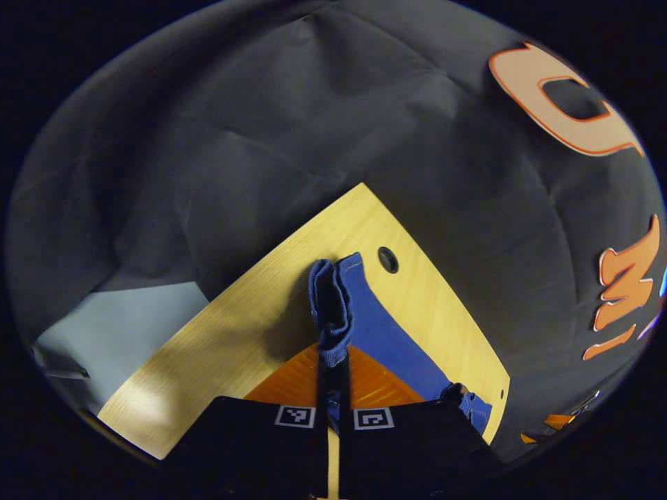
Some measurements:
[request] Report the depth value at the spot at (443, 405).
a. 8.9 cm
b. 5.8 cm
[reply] b
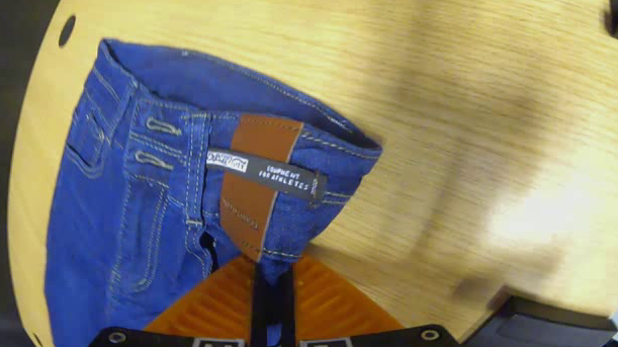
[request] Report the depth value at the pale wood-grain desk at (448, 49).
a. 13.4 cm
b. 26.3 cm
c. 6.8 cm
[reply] a
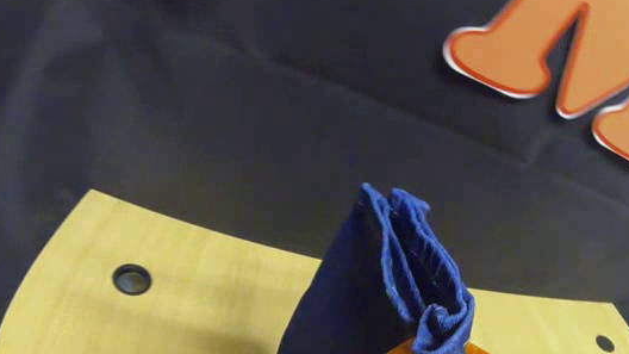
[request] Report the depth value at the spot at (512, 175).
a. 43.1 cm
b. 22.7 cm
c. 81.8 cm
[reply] a
